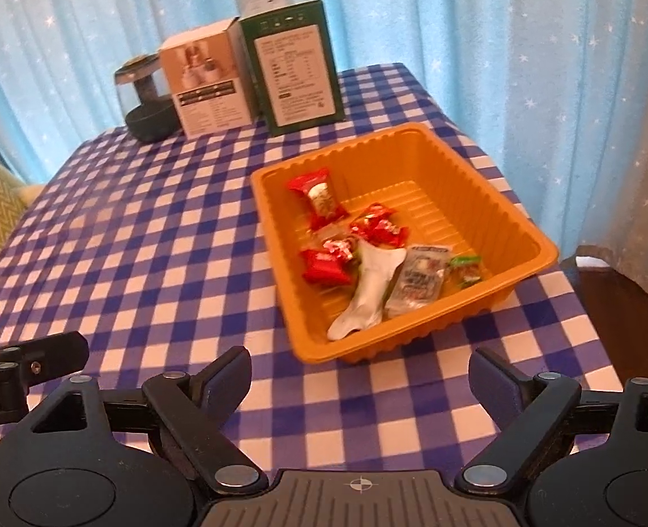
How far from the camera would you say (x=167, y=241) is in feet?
1.73

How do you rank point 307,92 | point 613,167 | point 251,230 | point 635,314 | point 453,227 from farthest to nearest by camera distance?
point 635,314
point 613,167
point 307,92
point 251,230
point 453,227

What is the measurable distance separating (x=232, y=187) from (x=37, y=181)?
1.32m

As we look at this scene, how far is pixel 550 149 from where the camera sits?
0.90m

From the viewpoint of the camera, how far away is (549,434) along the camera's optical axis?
6.4cm

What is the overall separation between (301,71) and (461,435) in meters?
0.54

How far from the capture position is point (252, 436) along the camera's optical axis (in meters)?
0.32

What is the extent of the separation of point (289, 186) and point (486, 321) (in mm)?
255

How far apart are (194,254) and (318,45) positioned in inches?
13.81

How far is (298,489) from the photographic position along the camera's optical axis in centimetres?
5.6

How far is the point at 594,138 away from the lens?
874mm

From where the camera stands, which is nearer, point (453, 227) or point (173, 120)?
point (453, 227)

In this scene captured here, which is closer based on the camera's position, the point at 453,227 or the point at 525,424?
the point at 525,424

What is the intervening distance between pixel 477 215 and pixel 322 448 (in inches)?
10.03

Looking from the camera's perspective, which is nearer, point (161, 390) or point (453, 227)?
point (161, 390)

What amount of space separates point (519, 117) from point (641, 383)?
3.200 ft

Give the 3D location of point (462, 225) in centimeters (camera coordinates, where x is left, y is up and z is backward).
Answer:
(-14.1, 3.8, -41.9)

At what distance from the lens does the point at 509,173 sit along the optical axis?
3.302 feet

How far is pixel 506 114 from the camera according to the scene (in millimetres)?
899

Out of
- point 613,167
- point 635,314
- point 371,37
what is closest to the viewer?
point 371,37

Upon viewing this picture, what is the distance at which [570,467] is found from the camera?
5.3 cm

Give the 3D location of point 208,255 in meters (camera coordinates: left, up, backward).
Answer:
(0.138, 0.009, -0.492)

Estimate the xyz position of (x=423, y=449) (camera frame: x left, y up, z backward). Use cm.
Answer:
(-7.0, -13.5, -28.1)
